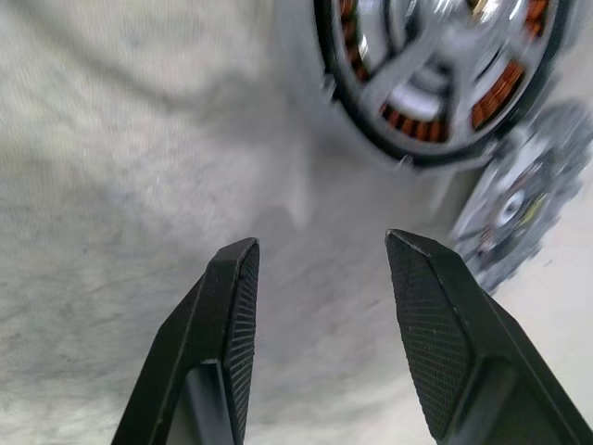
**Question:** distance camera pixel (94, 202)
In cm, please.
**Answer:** about 10.4 cm

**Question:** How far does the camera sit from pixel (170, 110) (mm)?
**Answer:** about 102 mm

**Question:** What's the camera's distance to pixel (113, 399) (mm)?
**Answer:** about 127 mm

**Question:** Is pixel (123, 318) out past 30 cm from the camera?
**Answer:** no

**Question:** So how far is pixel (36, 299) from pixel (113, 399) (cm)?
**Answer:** about 4.6 cm

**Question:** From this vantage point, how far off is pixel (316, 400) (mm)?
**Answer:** about 171 mm

